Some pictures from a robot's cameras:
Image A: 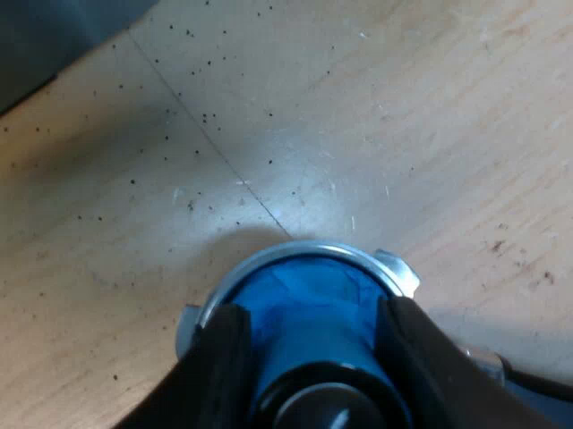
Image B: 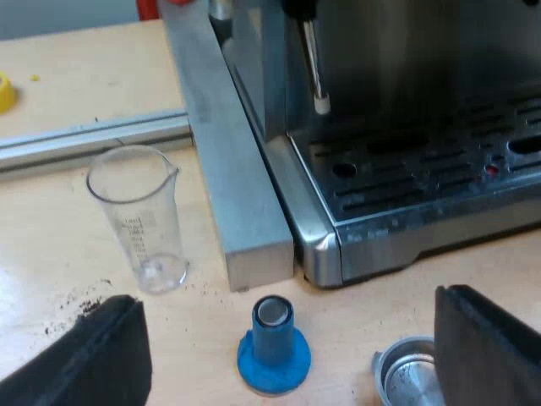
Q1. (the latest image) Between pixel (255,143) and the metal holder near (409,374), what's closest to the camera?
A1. The metal holder near (409,374).

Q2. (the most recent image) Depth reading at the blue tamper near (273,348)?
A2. 322 millimeters.

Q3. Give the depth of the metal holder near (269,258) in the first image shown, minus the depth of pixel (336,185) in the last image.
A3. -278 millimeters.

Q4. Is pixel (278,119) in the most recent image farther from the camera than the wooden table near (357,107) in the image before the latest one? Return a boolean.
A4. True

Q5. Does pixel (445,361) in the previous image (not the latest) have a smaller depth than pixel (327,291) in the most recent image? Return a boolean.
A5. True

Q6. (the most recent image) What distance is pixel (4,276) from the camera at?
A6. 409 millimeters.

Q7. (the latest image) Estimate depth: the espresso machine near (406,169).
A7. 408 millimeters.

